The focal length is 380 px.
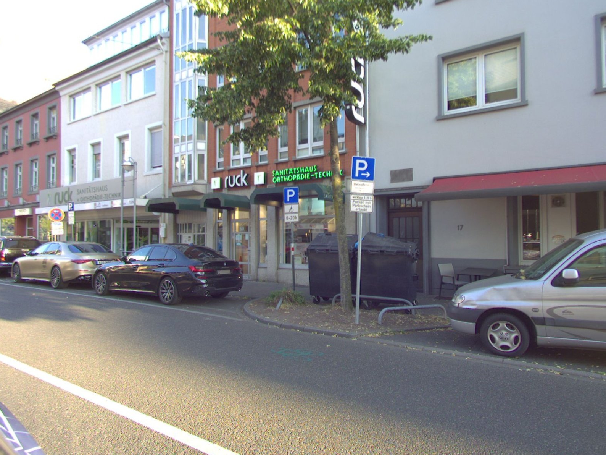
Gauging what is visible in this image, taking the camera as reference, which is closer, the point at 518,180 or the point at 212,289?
the point at 518,180

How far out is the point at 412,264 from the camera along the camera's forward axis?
7773 millimetres

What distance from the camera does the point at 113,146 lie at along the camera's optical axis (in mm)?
18618

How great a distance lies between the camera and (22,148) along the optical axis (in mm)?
24317

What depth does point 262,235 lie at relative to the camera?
13.7 m

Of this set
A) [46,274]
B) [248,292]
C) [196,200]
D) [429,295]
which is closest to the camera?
[429,295]

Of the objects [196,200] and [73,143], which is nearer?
[196,200]

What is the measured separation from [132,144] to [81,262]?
307 inches

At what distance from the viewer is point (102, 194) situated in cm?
1675

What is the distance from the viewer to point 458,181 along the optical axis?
30.0 feet

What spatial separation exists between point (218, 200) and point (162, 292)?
4.91 metres

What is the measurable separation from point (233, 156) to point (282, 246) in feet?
13.4

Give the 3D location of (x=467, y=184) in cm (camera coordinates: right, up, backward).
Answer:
(372, 95, -861)

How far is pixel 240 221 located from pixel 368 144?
18.2 ft

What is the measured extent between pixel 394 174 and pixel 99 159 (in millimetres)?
16510

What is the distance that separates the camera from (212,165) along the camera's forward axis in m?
14.6

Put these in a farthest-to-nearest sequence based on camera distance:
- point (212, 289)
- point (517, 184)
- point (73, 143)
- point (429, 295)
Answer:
point (73, 143) → point (429, 295) → point (212, 289) → point (517, 184)

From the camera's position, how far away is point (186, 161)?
1489 cm

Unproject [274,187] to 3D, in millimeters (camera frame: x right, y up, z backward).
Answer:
(-942, 1316, -12907)

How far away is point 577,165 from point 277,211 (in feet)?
27.2

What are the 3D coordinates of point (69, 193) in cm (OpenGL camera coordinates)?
(-1125, 160, -1840)

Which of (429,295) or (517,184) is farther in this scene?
(429,295)

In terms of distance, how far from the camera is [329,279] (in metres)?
8.68
